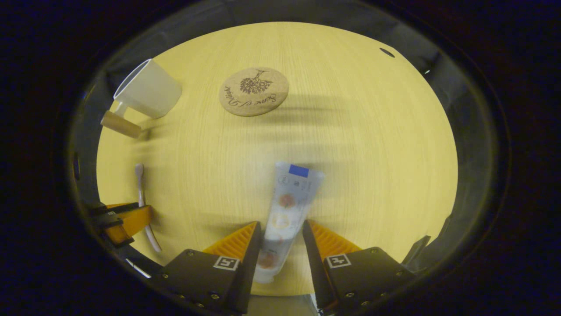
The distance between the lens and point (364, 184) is 14.8 cm.
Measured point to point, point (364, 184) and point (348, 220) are 5.2 cm apart.
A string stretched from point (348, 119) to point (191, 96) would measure 23.2 cm.
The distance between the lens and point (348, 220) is 15.0 cm.
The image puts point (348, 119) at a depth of 15.4 cm.
